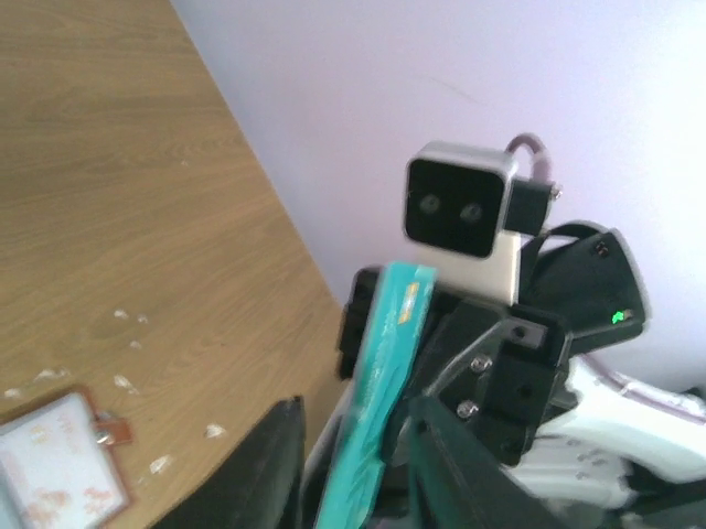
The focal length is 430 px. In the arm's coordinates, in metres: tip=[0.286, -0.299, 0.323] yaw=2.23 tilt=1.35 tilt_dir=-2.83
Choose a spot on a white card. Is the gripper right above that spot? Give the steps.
White card: at (62, 484)
Where the gripper would land: (349, 425)
Error right in the image ≈ 0.075 m (measured in the arm's xy plane; from this camera angle, the point appears left of the landing spot)
Error up in the image ≈ 0.048 m (measured in the arm's xy plane; from this camera angle, the point appears below the landing spot)
Image right, in the arm's axes = (cos(yaw), sin(yaw)) = (cos(2.23), sin(2.23)) = (-0.612, 0.790)
Image up, in the arm's axes = (-sin(yaw), cos(yaw)) = (-0.790, -0.612)
Move = error right * image right + error up * image up = 0.075 * (-0.612, 0.790) + 0.048 * (-0.790, -0.612) = (-0.084, 0.030) m
Goal = tip + move = (0.286, -0.299) + (-0.084, 0.030) = (0.202, -0.269) m
Length of the move = sqrt((-0.084)^2 + 0.030^2) = 0.089 m
Lined up (within 0.02 m)? 0.089 >= 0.02, so no
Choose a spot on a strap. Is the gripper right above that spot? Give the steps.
Strap: at (527, 252)
Where the gripper would land: (349, 425)
Error right in the image ≈ 0.142 m
Error up in the image ≈ 0.142 m
Image right, in the arm's axes = (cos(yaw), sin(yaw)) = (cos(2.23), sin(2.23)) = (-0.612, 0.790)
Image up, in the arm's axes = (-sin(yaw), cos(yaw)) = (-0.790, -0.612)
Move = error right * image right + error up * image up = 0.142 * (-0.612, 0.790) + 0.142 * (-0.790, -0.612) = (-0.199, 0.025) m
Goal = tip + move = (0.286, -0.299) + (-0.199, 0.025) = (0.087, -0.274) m
Length of the move = sqrt((-0.199)^2 + 0.025^2) = 0.201 m
Lined up (within 0.02 m)? 0.201 >= 0.02, so no
